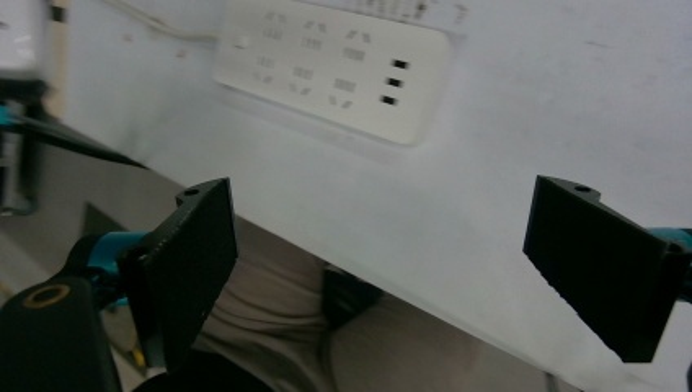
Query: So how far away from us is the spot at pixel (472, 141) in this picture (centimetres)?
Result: 28.0 centimetres
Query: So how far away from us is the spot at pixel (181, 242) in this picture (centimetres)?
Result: 7.4 centimetres
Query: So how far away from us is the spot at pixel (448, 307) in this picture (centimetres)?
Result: 30.1 centimetres
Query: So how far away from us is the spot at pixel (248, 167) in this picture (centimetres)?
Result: 37.7 centimetres
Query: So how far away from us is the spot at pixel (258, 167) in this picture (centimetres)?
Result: 37.1 centimetres
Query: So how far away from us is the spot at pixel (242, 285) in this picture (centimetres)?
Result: 54.1 centimetres
